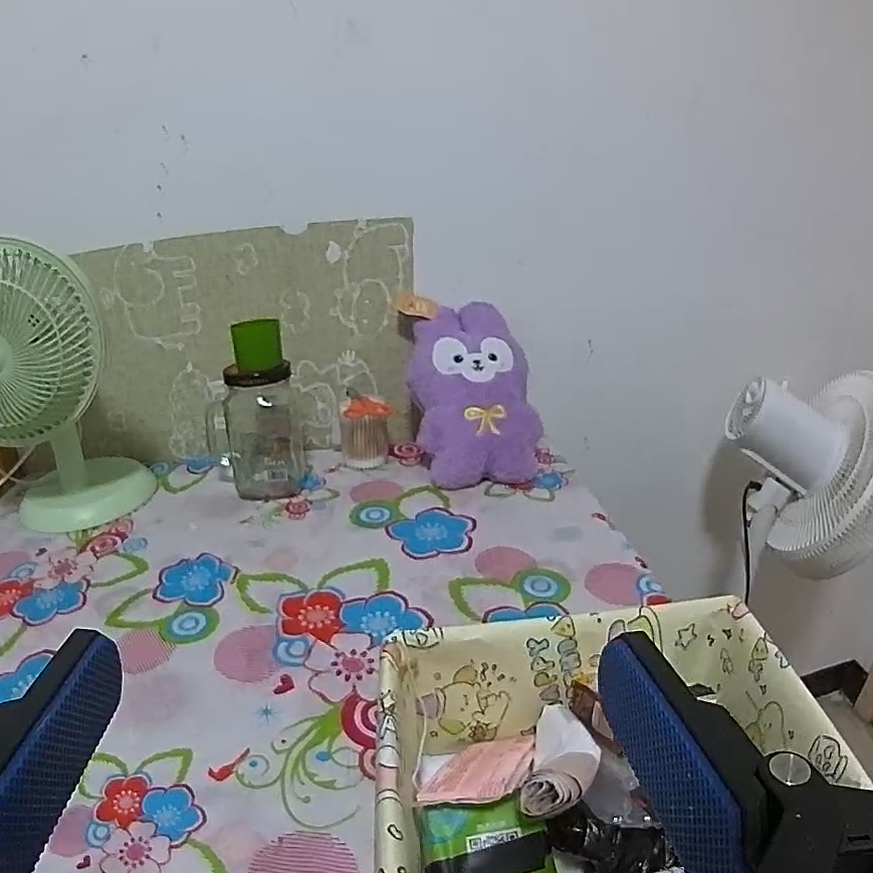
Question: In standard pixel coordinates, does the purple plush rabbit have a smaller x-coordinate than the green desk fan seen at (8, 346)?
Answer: No.

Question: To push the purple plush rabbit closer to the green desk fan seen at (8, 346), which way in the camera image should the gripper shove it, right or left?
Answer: Left.

